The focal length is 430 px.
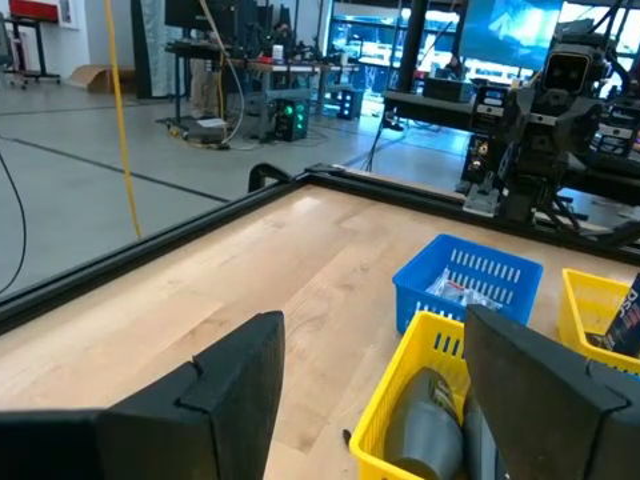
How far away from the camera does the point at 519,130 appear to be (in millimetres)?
484

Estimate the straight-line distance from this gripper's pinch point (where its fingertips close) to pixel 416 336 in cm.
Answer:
23.0

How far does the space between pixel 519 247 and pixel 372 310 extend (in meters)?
0.34

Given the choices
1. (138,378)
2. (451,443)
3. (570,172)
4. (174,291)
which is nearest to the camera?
(451,443)

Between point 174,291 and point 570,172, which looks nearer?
point 174,291

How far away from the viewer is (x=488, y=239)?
0.66 metres

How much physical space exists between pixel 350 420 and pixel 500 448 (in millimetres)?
230

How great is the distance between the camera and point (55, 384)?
0.30 meters

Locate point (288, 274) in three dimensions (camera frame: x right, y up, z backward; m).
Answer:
(-0.035, -0.038, -0.482)

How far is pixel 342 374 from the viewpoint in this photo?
342 millimetres

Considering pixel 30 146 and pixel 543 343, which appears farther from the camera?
pixel 30 146

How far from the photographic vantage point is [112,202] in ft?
9.47

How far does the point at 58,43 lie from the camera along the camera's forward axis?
5.43 m

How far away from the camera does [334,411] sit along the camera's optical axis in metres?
0.30

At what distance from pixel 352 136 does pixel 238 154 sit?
1253 millimetres

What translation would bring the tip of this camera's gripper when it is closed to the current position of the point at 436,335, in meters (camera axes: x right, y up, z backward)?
(0.077, -0.053, -0.219)

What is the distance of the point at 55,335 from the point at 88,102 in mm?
6040

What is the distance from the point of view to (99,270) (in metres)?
0.42

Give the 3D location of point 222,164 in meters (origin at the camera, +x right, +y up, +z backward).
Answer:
(-0.904, 0.695, -4.024)

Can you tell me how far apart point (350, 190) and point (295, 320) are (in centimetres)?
42.7

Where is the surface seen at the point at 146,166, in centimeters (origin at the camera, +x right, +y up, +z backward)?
(-147.0, 62.5, -368.8)

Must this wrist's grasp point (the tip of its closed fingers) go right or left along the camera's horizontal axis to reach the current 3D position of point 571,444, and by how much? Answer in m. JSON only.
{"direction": "right", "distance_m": 0.025}

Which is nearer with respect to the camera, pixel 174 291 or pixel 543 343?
pixel 543 343

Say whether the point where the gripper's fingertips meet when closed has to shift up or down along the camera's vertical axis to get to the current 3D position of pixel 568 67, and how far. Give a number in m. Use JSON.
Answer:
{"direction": "up", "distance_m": 0.223}

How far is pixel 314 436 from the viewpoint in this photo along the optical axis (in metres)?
0.28

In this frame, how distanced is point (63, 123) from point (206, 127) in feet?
4.94

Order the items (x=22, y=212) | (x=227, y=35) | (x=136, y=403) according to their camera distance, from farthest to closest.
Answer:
(x=227, y=35) → (x=22, y=212) → (x=136, y=403)
